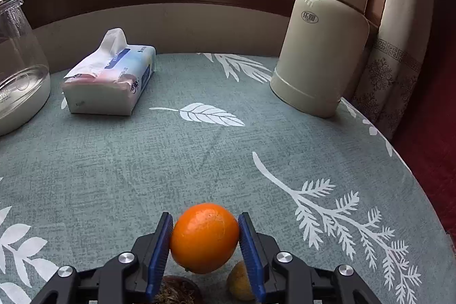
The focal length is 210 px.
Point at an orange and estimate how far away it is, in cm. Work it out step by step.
Location: (204, 235)
Edges: (175, 223), (233, 252)
Size in pixels = √((233 − 175)² + (252 − 223)²) = 65 px
Physical size ≈ 3.5 cm
Distance from the camera = focal length × physical size ÷ size in pixels = 210 × 3.5 ÷ 65 = 11.3 cm
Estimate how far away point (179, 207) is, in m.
0.16
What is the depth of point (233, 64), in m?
0.35
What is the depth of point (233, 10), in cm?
39.4
